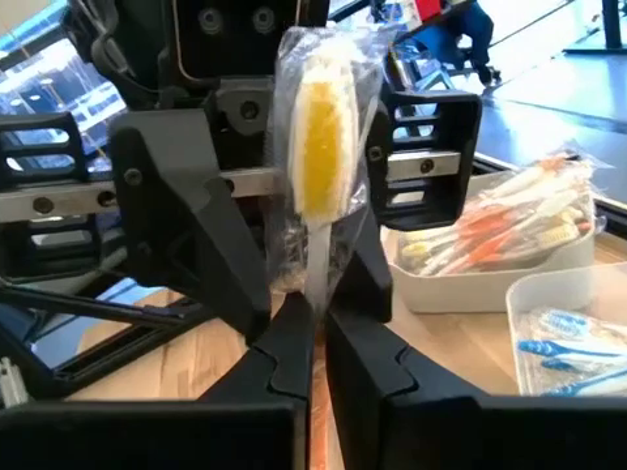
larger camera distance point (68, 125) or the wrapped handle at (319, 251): Point (68, 125).
